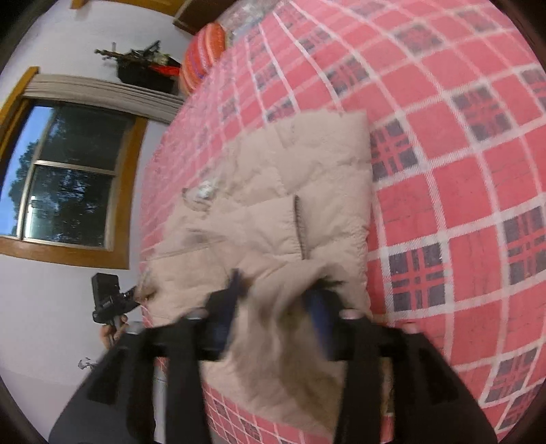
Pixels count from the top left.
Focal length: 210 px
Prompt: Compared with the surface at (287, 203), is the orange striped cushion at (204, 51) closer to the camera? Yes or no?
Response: No

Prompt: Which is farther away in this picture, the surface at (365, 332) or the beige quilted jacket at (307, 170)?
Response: beige quilted jacket at (307, 170)

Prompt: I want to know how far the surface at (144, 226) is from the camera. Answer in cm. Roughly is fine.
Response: 76

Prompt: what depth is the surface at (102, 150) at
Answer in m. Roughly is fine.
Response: 1.39

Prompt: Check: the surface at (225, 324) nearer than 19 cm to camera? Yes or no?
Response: Yes

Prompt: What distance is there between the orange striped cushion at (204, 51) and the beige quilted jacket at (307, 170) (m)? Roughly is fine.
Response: 1.42

